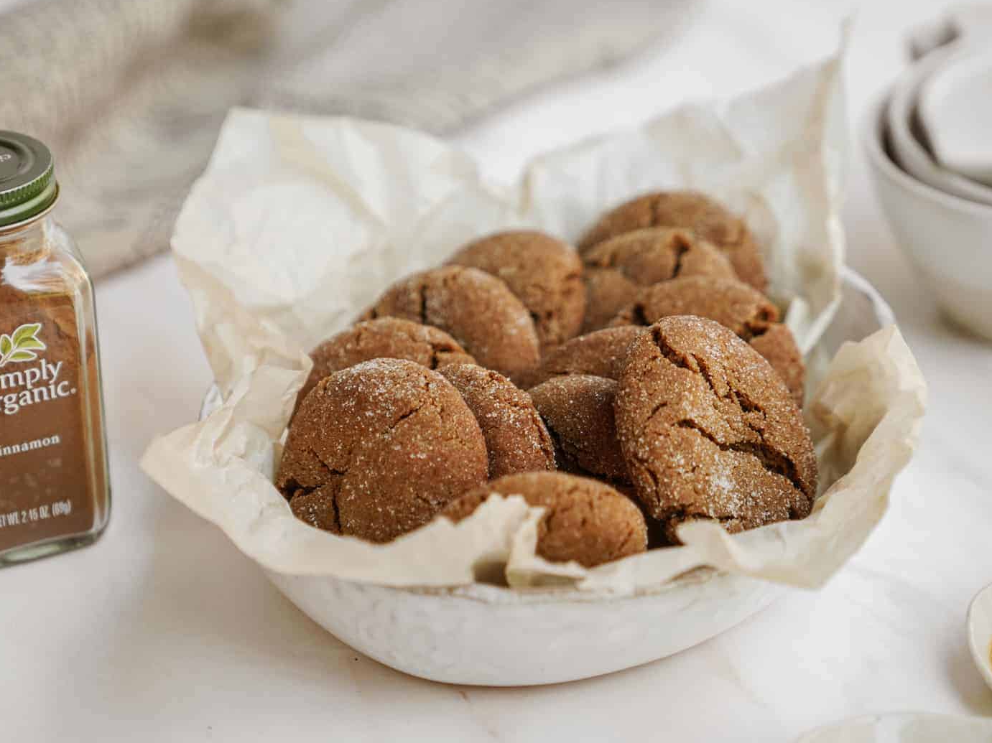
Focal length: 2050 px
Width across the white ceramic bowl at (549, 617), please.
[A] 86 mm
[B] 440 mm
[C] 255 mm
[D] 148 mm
D
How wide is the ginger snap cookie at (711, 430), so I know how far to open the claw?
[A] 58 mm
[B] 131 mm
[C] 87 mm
A
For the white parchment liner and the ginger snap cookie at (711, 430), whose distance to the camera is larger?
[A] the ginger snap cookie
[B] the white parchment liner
B
